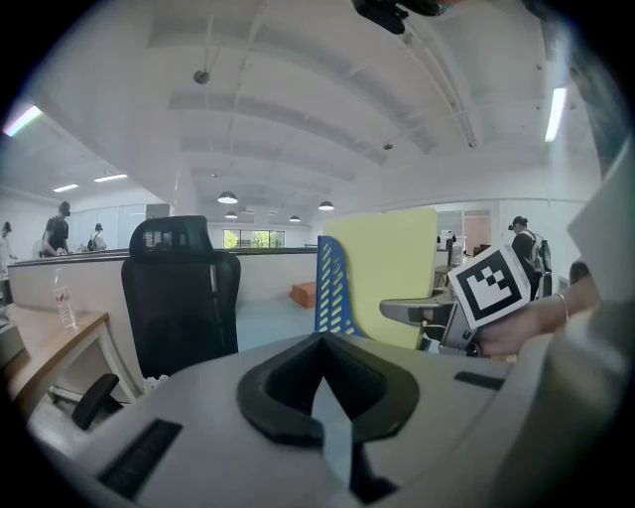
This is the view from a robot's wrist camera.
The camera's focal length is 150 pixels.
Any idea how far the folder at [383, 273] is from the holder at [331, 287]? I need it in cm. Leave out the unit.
11.2

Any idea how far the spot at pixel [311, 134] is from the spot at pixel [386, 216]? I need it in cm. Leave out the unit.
380.3

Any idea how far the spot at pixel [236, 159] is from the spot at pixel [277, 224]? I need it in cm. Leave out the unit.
290.2

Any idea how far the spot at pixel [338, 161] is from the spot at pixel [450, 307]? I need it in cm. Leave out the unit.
466.1

